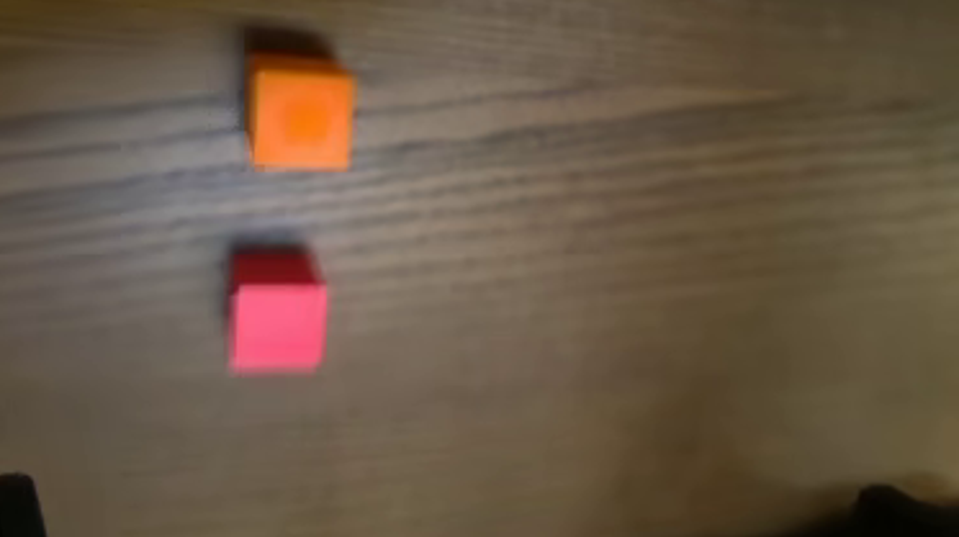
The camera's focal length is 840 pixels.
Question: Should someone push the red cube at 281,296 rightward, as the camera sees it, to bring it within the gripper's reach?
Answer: Yes.

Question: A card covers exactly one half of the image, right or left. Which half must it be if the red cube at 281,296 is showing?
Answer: Right.

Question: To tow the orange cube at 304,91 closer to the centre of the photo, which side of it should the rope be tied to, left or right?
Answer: Right.

